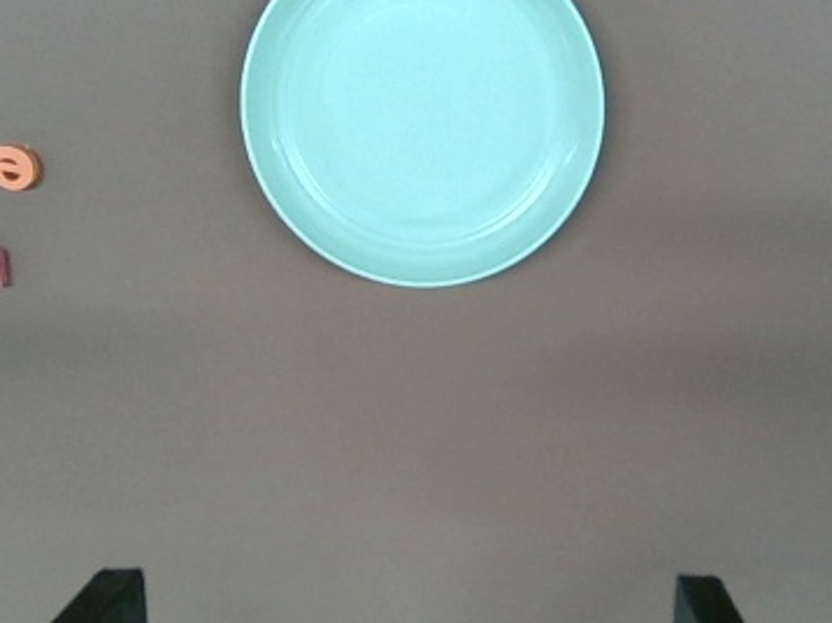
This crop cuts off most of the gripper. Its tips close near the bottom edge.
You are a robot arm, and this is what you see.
| wrist-cam vertical offset from the tool axis to the blue plate at (421, 108) | Up 4.3 in. |
